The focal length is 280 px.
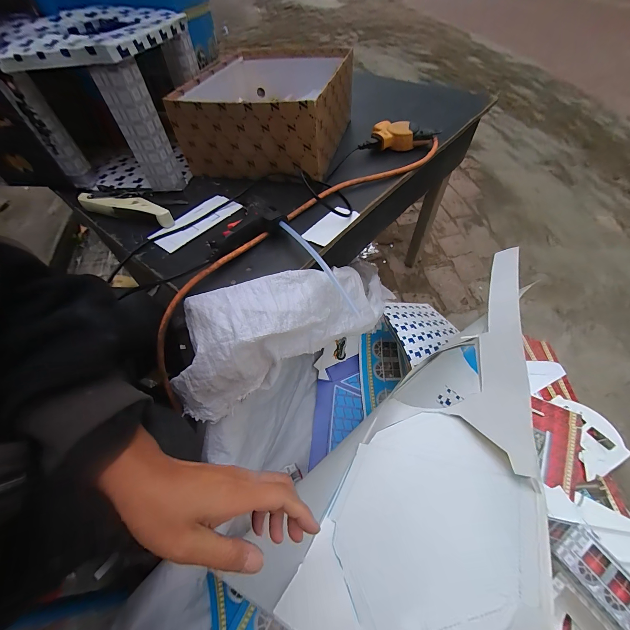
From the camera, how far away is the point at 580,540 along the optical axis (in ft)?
1.520

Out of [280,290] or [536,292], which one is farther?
[536,292]

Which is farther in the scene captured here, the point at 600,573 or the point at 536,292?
the point at 536,292

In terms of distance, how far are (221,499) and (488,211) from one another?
1308 mm

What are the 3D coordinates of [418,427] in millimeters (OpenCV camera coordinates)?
(161, 174, 435)

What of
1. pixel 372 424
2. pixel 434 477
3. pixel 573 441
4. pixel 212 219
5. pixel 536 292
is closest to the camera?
pixel 434 477

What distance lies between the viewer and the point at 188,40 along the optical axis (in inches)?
18.08

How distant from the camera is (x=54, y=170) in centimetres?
45.6

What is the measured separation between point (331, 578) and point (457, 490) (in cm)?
18.0

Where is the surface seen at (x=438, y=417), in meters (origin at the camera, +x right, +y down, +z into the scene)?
(0.191, 0.158, 0.433)

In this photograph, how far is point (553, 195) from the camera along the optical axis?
118.3 cm

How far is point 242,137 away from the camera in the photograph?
42.5 cm

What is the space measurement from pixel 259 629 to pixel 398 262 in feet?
3.311

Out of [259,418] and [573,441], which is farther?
[573,441]

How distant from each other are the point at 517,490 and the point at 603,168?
1891mm

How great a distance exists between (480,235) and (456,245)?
0.108 metres

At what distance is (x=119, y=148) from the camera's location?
1.787 feet

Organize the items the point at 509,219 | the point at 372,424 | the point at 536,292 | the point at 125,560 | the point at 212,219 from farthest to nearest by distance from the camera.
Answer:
the point at 509,219, the point at 536,292, the point at 125,560, the point at 372,424, the point at 212,219

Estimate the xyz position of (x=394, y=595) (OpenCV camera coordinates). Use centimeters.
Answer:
(8.2, 28.6, 28.6)

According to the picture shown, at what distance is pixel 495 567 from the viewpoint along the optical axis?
272 millimetres

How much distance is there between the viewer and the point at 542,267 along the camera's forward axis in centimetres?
96.5

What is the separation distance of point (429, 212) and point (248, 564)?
0.870 m

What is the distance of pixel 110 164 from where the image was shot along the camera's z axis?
1.719 feet
